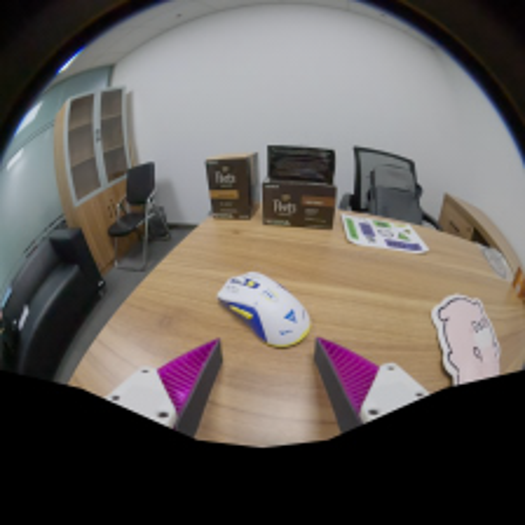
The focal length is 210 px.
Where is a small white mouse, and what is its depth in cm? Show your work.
Pixel: (270, 310)
Opposite edges: (250, 325), (284, 289)
Apparent size = √((284 - 250)² + (325 - 289)²) = 50 px
True size ≈ 5.6 cm
Depth = focal length · true size / apparent size = 210 · 5.6 / 50 = 23.5 cm
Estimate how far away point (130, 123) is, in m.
1.418
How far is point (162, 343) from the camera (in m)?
0.213
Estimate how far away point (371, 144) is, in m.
1.186
